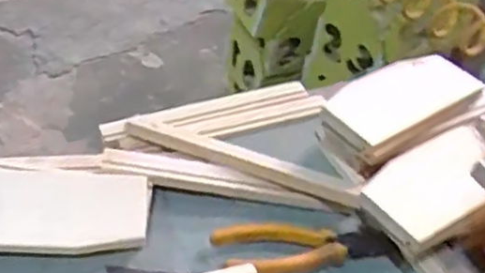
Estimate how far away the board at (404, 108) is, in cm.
61.2
